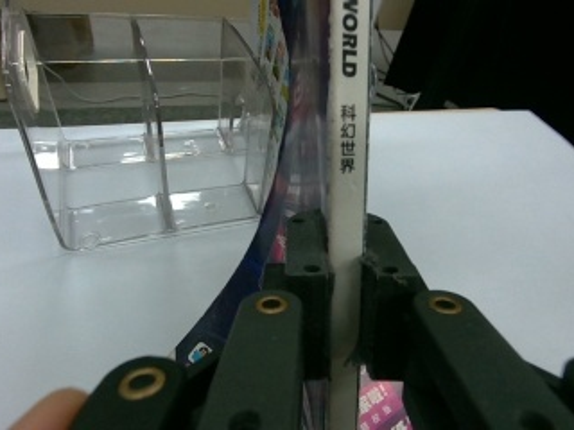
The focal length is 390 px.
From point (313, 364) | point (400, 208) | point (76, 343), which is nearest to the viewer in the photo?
point (313, 364)

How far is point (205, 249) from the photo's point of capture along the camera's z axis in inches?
12.91

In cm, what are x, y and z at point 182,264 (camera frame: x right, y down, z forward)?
(-8.4, 3.9, 31.4)

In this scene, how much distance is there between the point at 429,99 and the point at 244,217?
1467 millimetres

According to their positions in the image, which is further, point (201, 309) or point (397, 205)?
point (397, 205)

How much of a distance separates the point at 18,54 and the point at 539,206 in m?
0.51

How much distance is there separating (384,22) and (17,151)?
1663 mm

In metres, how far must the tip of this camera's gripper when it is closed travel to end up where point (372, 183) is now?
0.33

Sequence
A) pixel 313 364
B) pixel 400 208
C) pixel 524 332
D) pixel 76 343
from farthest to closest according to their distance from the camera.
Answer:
1. pixel 400 208
2. pixel 524 332
3. pixel 76 343
4. pixel 313 364

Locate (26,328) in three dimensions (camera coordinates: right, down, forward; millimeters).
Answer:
(-172, 75, 260)

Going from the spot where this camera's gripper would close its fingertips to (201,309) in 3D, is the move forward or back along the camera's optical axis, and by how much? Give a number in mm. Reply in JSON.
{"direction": "forward", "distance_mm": 178}

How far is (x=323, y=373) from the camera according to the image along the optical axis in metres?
0.08

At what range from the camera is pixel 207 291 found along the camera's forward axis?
0.30 meters

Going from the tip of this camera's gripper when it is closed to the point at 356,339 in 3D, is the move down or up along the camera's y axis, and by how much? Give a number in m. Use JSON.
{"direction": "down", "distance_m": 0.021}

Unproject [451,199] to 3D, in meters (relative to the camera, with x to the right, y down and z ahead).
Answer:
(0.185, -0.017, 0.430)

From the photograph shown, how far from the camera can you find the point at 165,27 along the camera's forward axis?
344 millimetres

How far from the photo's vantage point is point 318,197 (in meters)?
0.10

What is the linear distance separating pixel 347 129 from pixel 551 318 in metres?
0.36

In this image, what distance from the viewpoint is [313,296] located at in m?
0.08

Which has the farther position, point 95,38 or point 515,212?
point 515,212

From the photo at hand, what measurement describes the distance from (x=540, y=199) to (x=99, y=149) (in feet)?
1.64

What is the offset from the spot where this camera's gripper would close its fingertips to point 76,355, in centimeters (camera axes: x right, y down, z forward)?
(-15.0, 8.4, 14.1)

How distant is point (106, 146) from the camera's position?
0.40m

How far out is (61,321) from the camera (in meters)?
0.27

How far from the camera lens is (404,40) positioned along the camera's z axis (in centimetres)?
150.5

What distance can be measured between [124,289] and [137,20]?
22.2 centimetres

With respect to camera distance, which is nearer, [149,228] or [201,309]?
[201,309]
